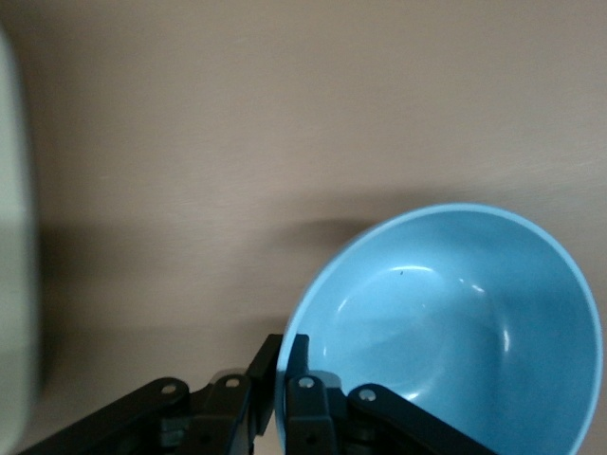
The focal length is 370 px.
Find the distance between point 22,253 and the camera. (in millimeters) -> In camera coordinates, point 22,253 has a depth of 173 millimeters.
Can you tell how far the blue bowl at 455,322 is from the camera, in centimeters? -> The estimated depth of the blue bowl at 455,322 from the camera is 17.9 centimeters.
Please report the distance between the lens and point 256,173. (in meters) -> From where the picture was taken, point 256,173 is about 0.187 meters away.
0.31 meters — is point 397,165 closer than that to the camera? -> yes
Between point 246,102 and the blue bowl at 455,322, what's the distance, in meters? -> The 3D distance between point 246,102 and the blue bowl at 455,322 comes to 0.151 meters.
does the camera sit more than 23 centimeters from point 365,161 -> no
